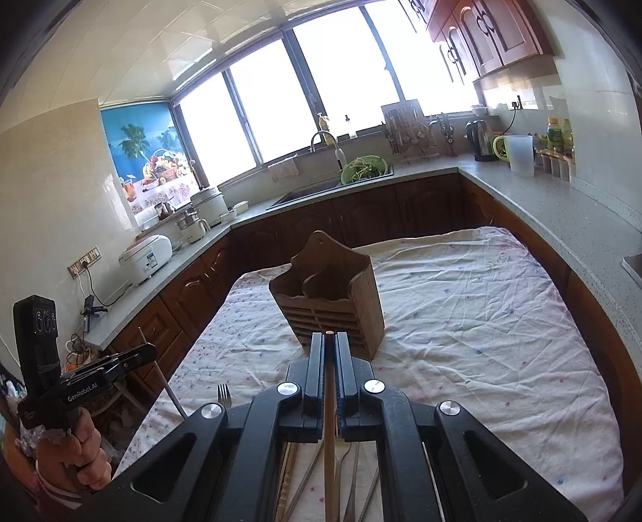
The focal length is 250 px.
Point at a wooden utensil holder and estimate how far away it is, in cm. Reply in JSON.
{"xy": [328, 288], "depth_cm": 36.7}
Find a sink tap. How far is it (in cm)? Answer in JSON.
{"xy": [340, 154], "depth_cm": 154.5}
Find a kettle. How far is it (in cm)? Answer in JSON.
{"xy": [480, 135], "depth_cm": 94.5}
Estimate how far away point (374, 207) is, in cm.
127.8
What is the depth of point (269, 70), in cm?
153.4
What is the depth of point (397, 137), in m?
1.349
